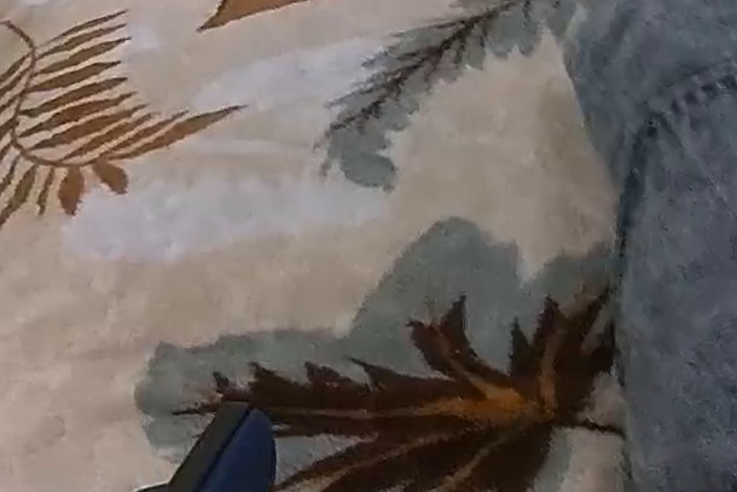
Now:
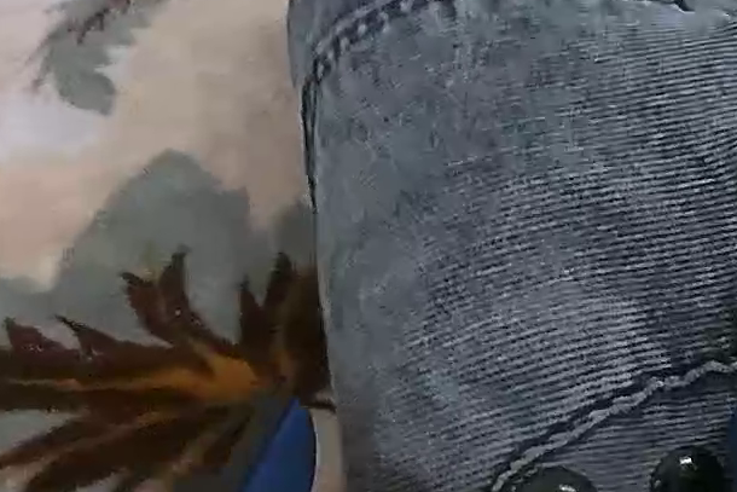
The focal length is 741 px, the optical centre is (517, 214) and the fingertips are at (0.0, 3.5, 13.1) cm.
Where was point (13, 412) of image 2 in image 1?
[312, 437]
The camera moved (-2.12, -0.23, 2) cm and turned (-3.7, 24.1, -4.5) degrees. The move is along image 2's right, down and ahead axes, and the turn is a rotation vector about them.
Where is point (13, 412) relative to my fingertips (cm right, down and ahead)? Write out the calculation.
Match in image 1: (312, 437)
Lens distortion: too large to triangulate
Estimated depth ≈ 12.7 cm
Right of the camera ≈ -10.7 cm
Down from the camera ≈ 4.2 cm
From the fingertips = (right, down, depth) - fingertips = (-10.7, 4.2, 12.7) - (0.0, 3.5, 13.1) = (-10.7, 0.7, -0.4) cm
Would the fingertips close on that exact spot? no
